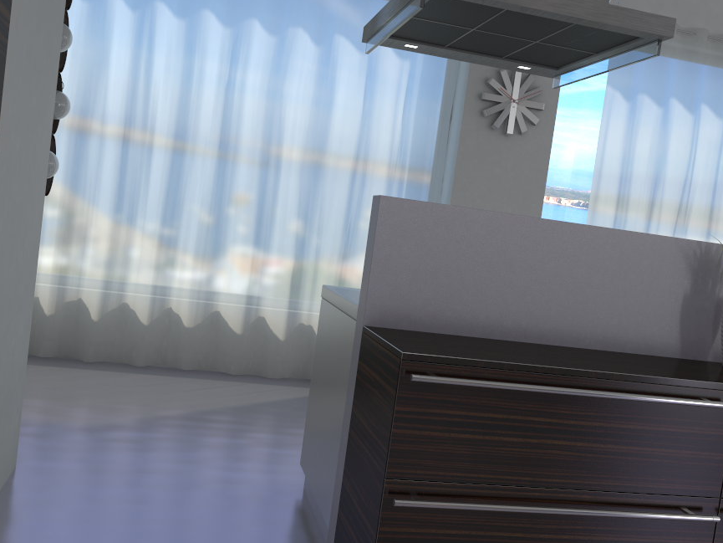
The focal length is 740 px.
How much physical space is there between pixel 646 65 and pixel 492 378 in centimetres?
469

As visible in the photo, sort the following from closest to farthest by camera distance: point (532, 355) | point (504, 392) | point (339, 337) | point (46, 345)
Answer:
point (504, 392) < point (532, 355) < point (339, 337) < point (46, 345)

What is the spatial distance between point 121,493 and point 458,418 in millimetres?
1569

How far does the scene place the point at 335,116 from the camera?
5445mm

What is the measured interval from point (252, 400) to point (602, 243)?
273 centimetres

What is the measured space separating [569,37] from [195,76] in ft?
9.86

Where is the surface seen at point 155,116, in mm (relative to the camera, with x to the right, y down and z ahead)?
(-1434, -1078, 5134)

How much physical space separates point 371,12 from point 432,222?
3.29 m

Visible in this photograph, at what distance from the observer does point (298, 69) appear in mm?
5323

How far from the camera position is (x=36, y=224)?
291 cm

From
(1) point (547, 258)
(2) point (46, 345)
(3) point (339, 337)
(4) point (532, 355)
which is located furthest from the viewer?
(2) point (46, 345)

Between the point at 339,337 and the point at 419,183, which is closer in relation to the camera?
the point at 339,337

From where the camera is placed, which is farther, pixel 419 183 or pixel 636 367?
pixel 419 183

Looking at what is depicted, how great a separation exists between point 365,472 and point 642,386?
877 millimetres

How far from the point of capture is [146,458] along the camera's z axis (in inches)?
134

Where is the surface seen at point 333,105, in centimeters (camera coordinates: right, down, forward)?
(-20, -122, 544)

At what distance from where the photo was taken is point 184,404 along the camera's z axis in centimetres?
441

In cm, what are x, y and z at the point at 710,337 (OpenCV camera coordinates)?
(132, 25, 284)

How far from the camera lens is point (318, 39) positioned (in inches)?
208

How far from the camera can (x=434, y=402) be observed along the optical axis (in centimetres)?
210

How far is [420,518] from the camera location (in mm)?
2126

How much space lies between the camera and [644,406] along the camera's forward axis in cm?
226

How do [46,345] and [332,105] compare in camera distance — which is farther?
[332,105]
